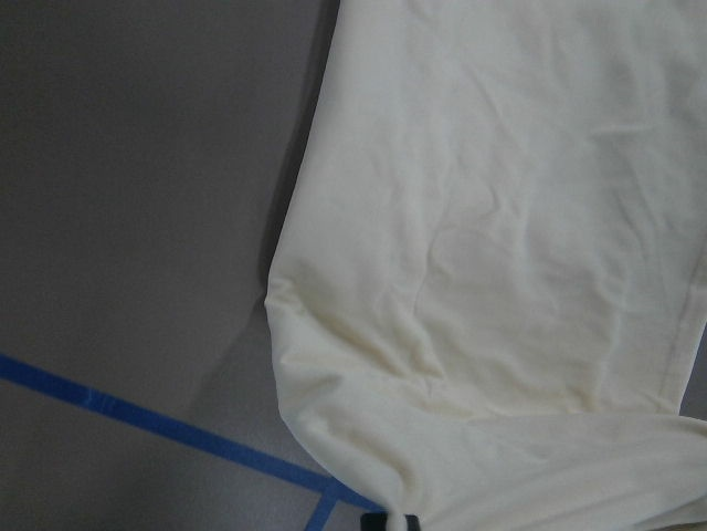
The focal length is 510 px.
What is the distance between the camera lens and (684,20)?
1.008 ft

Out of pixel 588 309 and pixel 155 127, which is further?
pixel 588 309

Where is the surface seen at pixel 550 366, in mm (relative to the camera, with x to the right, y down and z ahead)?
(119, 60, 312)

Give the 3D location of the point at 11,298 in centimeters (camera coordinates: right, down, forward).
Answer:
(-15.4, 1.3, 23.0)

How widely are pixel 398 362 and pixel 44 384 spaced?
0.559ft

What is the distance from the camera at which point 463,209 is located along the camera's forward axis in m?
0.281

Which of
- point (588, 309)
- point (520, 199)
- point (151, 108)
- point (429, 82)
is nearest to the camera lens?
point (151, 108)

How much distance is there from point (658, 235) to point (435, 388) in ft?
0.592

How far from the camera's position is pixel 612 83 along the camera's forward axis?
30.3 centimetres

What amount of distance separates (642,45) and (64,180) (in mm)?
324

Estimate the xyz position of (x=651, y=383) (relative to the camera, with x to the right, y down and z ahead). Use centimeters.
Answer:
(19.7, 7.6, 34.1)

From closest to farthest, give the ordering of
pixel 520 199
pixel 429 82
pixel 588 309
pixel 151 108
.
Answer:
pixel 151 108, pixel 429 82, pixel 520 199, pixel 588 309

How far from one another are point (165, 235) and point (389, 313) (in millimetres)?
118

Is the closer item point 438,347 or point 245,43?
point 245,43

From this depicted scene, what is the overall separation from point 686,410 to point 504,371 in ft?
0.531

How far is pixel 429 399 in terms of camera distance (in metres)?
0.275

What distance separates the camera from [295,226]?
255mm

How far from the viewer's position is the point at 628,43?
0.989 feet

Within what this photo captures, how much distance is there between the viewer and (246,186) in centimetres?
25.3

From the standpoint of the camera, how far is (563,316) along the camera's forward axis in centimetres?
31.2

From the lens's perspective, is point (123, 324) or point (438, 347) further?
point (438, 347)

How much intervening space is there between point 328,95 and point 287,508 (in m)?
0.220

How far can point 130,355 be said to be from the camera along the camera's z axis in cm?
24.7
